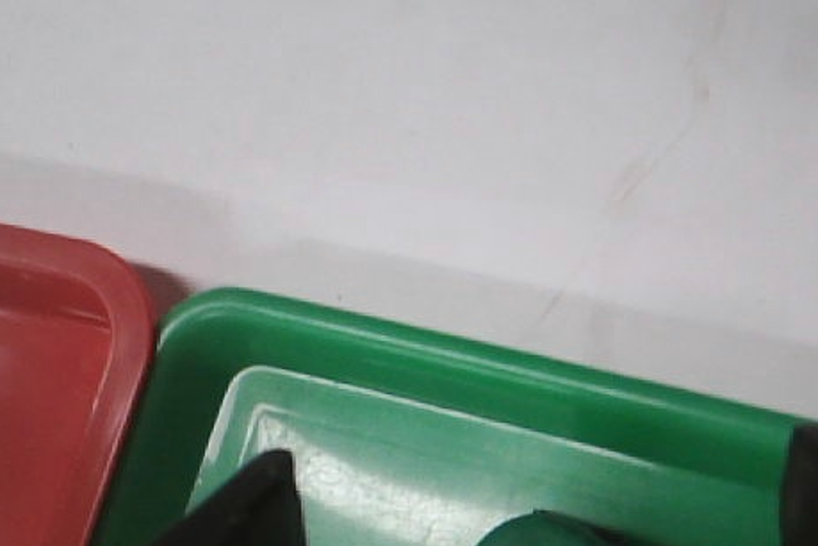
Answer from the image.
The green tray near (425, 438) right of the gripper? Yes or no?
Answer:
no
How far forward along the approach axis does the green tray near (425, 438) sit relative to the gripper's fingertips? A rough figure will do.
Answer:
0.15 meters
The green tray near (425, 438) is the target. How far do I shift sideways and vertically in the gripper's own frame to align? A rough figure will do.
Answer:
left by 0.04 meters; down by 0.08 meters
